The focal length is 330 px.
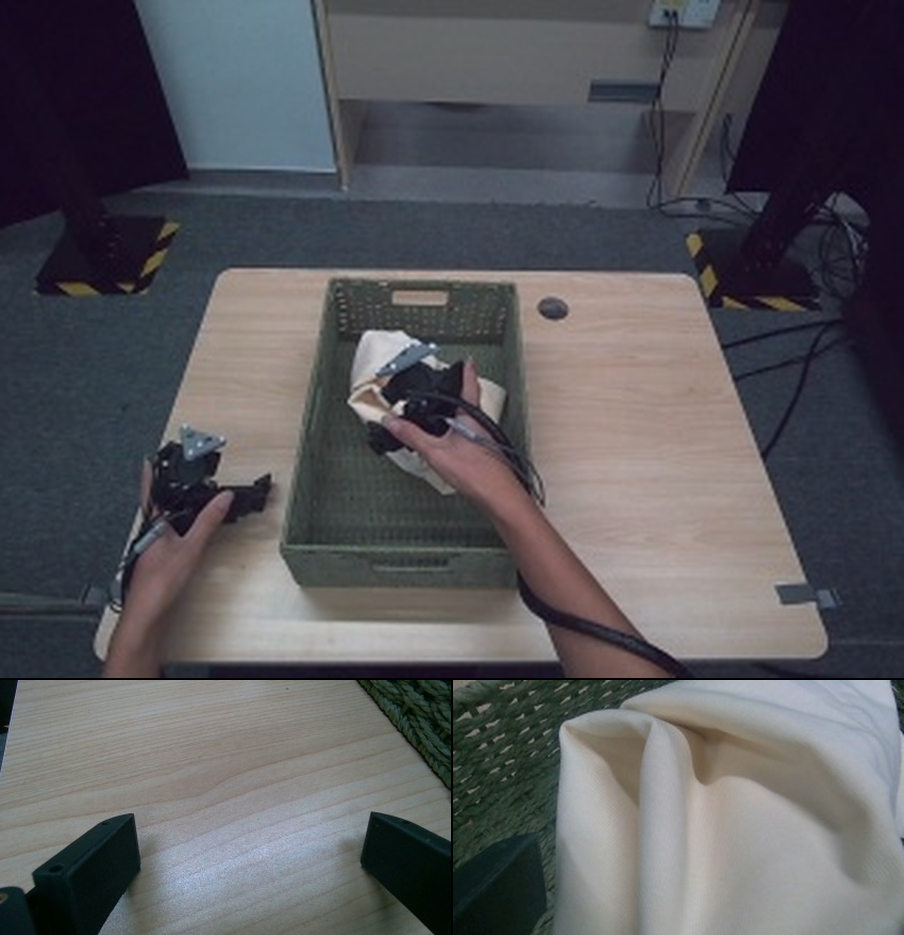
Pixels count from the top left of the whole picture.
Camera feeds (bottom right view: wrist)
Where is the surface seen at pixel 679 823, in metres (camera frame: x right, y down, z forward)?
(0.000, 0.004, 0.086)

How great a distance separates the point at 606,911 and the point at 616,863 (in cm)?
1.3

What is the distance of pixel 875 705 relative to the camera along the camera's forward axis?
107 millimetres

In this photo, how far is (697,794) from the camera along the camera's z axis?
0.330 feet

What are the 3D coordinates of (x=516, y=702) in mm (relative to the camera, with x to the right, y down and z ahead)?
(-68, -44, 140)

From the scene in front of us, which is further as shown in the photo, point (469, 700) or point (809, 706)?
point (469, 700)

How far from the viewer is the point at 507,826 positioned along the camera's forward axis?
0.166m

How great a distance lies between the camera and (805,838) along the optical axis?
0.083 m

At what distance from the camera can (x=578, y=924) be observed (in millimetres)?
86

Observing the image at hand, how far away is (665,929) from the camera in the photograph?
2.95 inches

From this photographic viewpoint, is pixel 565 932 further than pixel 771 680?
No

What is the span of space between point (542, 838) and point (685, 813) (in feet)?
0.342

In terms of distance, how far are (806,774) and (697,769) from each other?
0.032 meters

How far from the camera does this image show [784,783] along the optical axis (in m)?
0.092

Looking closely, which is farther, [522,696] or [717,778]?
[522,696]

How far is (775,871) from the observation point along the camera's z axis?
0.263 ft

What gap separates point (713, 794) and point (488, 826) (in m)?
0.123

